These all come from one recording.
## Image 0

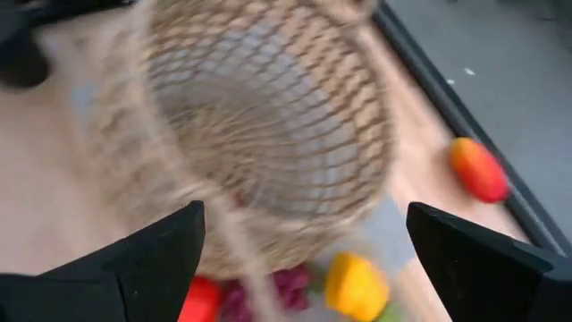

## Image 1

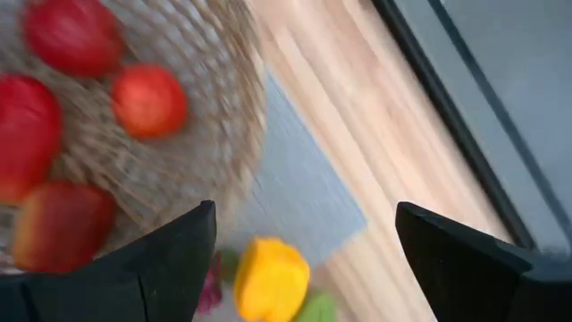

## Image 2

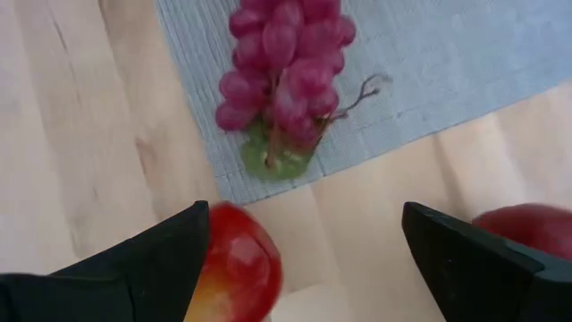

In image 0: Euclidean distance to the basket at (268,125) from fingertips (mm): 359
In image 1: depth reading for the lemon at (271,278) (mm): 279
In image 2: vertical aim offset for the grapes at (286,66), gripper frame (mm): up 50
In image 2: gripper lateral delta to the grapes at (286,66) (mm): left 10
